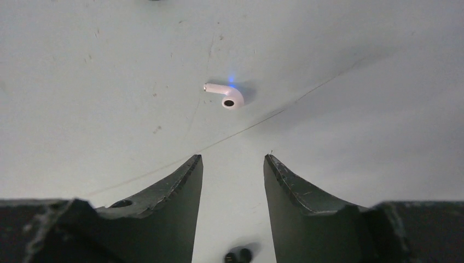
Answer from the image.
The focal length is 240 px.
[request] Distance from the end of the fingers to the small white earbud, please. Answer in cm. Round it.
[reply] 5 cm
